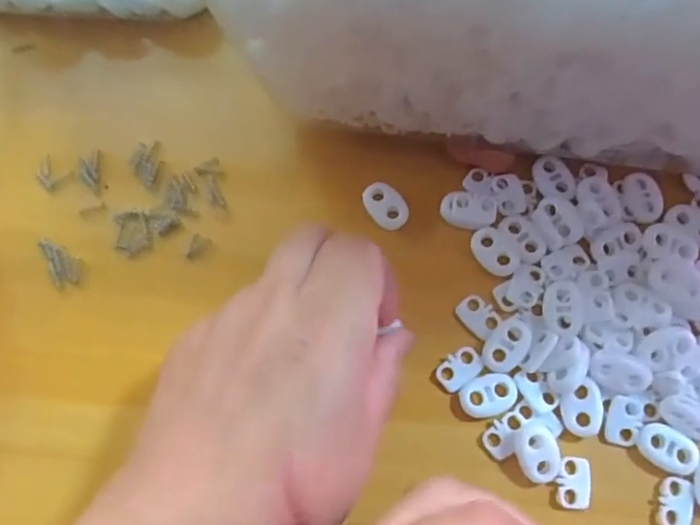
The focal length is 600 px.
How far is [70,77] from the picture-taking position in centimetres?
29.2

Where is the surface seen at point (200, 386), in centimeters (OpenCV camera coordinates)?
(-4.3, 3.6, 17.5)

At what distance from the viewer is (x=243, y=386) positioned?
170 millimetres

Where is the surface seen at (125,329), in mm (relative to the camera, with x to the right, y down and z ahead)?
(-93, 28, 251)

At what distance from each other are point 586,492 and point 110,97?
26.7 cm

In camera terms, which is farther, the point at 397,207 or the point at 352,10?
the point at 397,207

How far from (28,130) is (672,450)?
0.304 metres

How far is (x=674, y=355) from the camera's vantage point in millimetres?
219

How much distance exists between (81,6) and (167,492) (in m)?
0.237

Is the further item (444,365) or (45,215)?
(45,215)

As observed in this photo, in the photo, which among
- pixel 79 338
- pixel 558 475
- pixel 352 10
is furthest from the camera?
pixel 79 338

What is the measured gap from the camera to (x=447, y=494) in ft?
0.488

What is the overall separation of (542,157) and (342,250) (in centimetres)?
11.4

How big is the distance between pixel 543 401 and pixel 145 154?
201 mm

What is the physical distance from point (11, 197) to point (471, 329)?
207mm

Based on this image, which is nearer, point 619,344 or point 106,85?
point 619,344

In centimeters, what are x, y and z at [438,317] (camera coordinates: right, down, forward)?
(3.7, 2.3, 24.6)

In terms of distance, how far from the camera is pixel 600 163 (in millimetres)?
257

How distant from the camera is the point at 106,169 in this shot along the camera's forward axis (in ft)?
0.889

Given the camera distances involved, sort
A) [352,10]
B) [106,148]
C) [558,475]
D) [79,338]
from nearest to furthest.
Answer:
[352,10] < [558,475] < [79,338] < [106,148]

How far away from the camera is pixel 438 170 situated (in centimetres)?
26.2

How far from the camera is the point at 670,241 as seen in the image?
0.774 ft

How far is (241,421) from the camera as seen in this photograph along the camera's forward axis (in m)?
0.164
